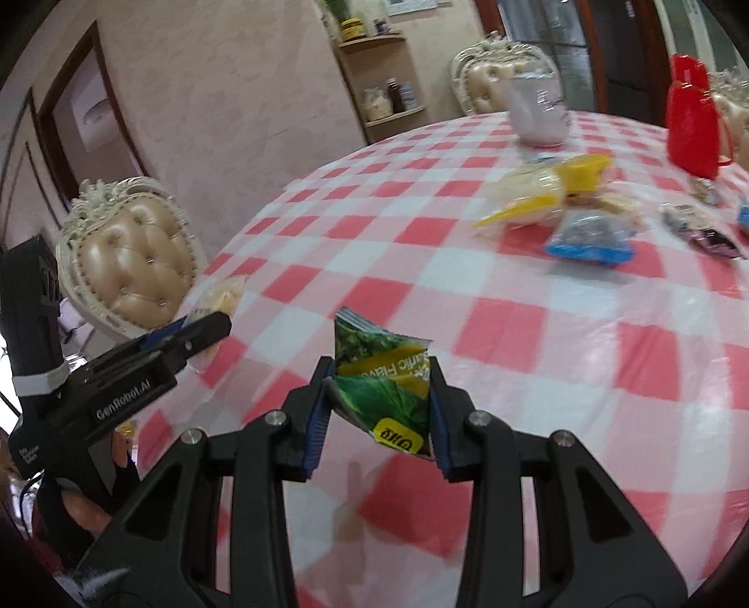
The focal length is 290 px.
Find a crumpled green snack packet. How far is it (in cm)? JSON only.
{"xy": [384, 379], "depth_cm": 10.2}
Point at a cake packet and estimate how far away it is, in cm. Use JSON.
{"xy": [220, 295], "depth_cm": 18.1}
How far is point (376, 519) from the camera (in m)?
0.110
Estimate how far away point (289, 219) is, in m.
0.460
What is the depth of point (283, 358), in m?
0.217
